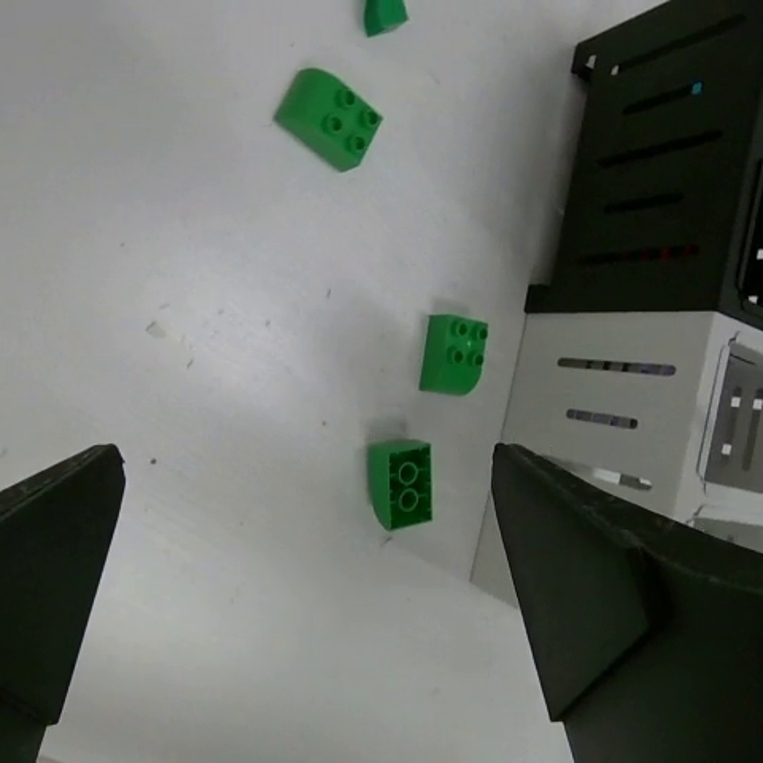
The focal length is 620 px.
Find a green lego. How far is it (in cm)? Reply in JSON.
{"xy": [320, 112], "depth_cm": 31.5}
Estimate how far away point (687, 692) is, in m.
0.070
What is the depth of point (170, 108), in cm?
29.8
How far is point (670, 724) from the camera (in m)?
0.076
